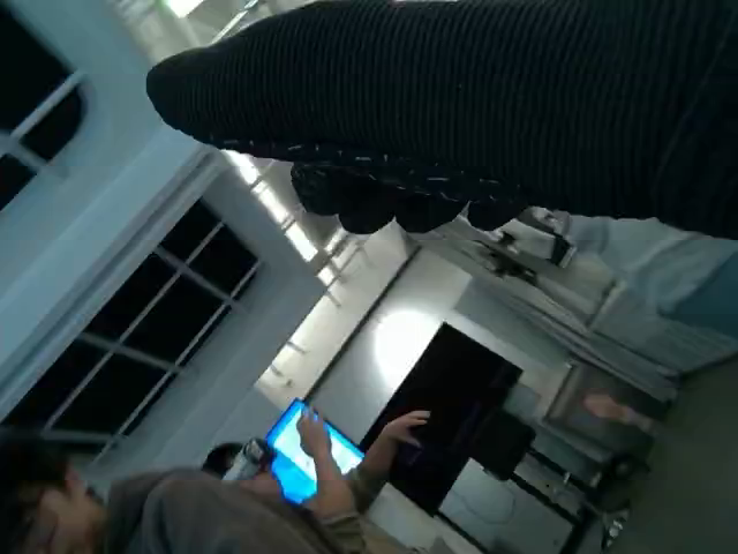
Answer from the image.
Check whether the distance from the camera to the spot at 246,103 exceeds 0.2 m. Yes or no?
No
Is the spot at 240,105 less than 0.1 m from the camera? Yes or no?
Yes
